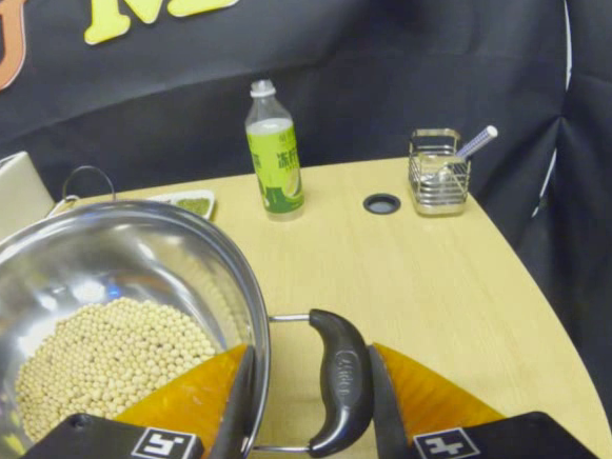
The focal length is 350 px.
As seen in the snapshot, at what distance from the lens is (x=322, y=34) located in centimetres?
56.3

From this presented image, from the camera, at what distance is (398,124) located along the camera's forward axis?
679 mm

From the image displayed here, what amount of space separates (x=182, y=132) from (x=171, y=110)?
6.3 cm

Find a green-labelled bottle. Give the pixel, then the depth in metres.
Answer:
(273, 168), 0.435 metres

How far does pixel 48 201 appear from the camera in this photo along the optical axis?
595mm

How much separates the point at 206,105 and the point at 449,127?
53.2 cm

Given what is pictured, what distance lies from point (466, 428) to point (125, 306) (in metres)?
0.233

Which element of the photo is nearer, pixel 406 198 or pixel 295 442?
pixel 295 442

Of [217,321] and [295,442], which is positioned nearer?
[217,321]

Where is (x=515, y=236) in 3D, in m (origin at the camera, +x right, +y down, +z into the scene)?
(0.613, 0.027, 0.856)

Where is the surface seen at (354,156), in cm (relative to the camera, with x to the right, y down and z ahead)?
(10.8, -18.3, 72.7)

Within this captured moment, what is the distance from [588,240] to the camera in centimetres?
58.9

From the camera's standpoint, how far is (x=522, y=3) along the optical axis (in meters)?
0.462

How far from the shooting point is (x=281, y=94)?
0.640m

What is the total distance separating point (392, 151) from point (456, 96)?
206 mm

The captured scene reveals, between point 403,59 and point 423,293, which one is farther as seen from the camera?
point 403,59

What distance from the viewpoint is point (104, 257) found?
0.228 m

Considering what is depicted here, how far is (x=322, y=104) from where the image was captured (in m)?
0.655
